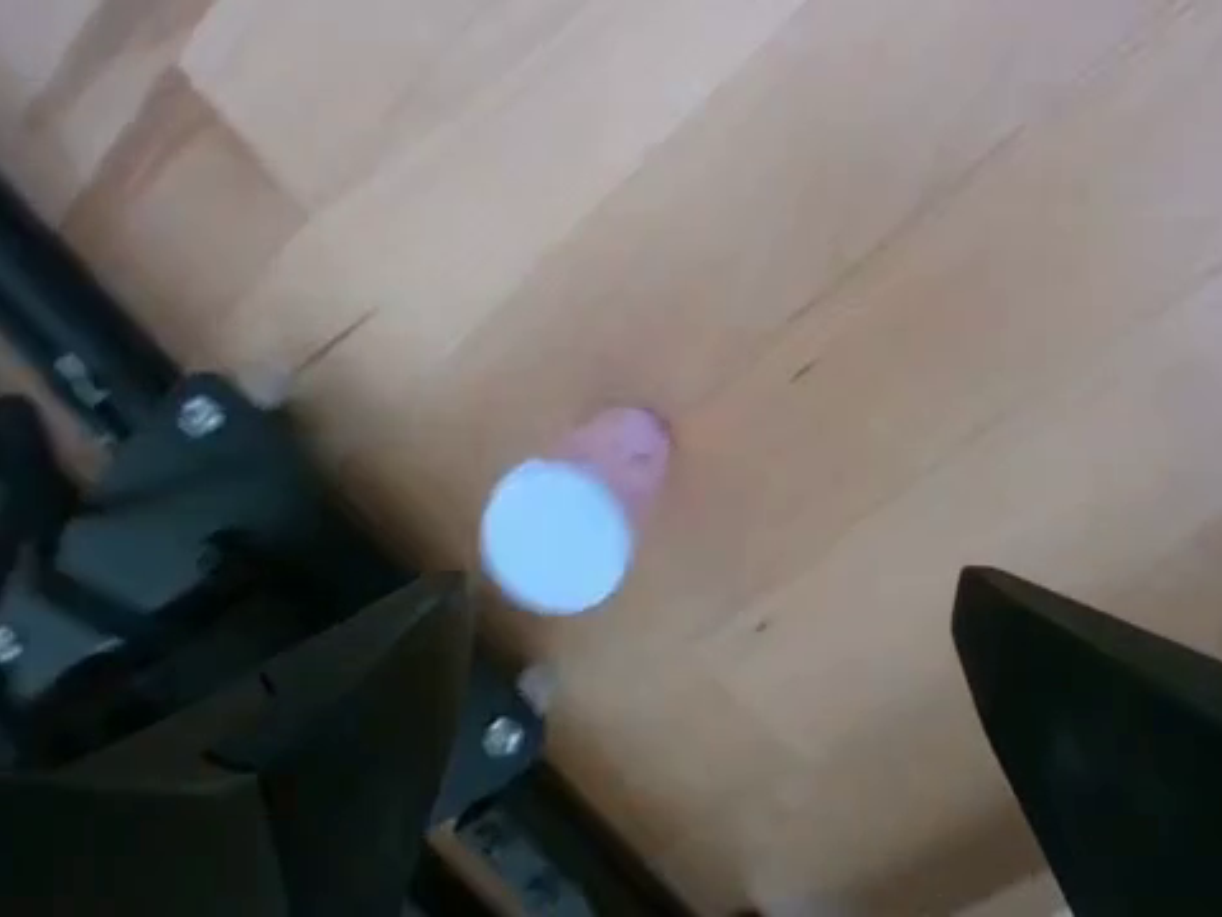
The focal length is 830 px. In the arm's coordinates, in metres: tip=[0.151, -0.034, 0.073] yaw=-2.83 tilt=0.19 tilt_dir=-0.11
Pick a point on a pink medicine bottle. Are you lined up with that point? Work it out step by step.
Pink medicine bottle: pixel (561, 531)
Spot straight below the gripper: (741, 444)
Error right in the image ≈ -0.028 m
Error up in the image ≈ -0.002 m
Image right, in the arm's axes = (cos(yaw), sin(yaw)) = (cos(-2.83), sin(-2.83)) = (-0.952, -0.307)
Image up, in the arm's axes = (-sin(yaw), cos(yaw)) = (0.307, -0.952)
Move = error right * image right + error up * image up = -0.028 * (-0.952, -0.307) + (-0.002) * (0.307, -0.952) = (0.026, 0.010) m
Goal = tip + move = (0.151, -0.034) + (0.026, 0.010) = (0.177, -0.024) m
Distance to move = sqrt(0.026^2 + 0.010^2) = 0.028 m
Lined up (within 0.02 m)? 0.028 >= 0.02, so no
